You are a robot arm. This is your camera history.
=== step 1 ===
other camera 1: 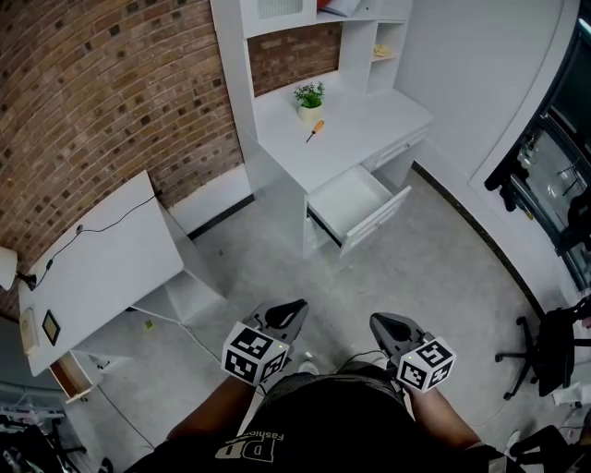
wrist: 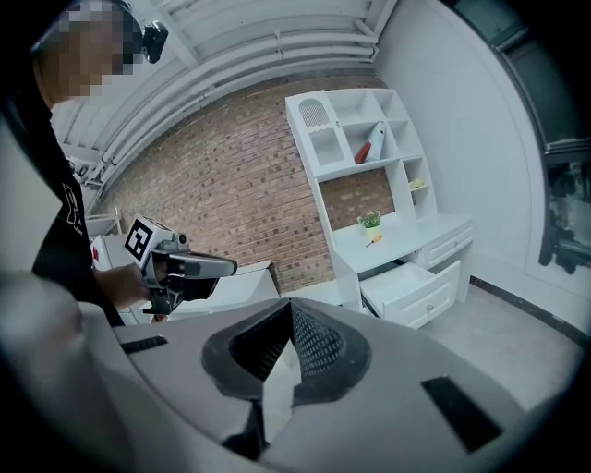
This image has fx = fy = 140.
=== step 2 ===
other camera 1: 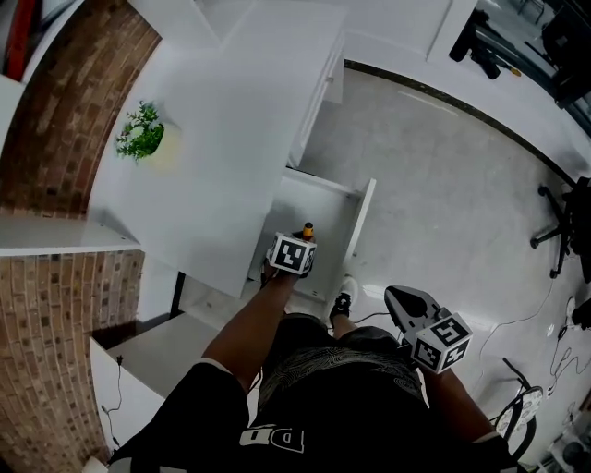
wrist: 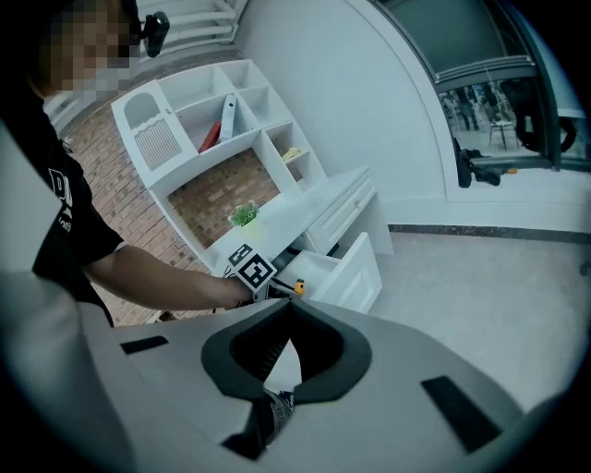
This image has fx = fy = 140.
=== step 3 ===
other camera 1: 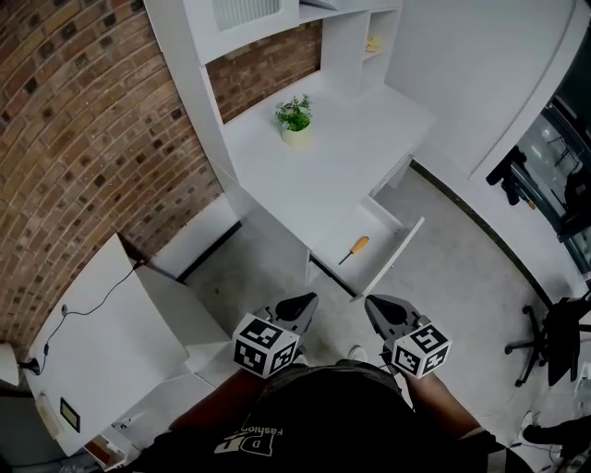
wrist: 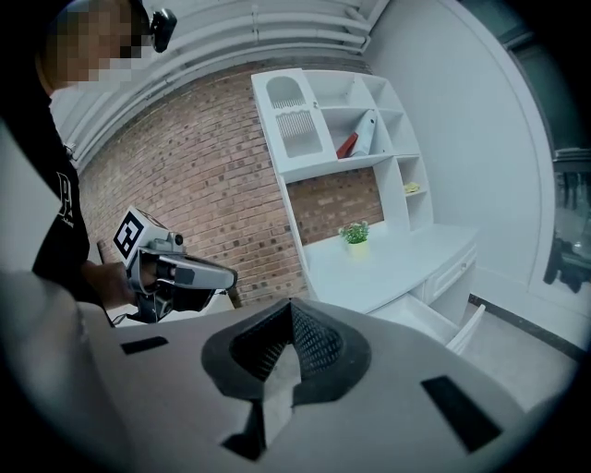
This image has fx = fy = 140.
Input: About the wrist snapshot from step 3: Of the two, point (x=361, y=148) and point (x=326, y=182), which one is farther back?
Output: Point (x=326, y=182)
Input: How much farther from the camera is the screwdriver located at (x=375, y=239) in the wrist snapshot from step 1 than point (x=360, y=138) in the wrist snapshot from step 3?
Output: 15.0 cm
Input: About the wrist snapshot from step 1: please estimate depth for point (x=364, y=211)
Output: About 118.5 cm
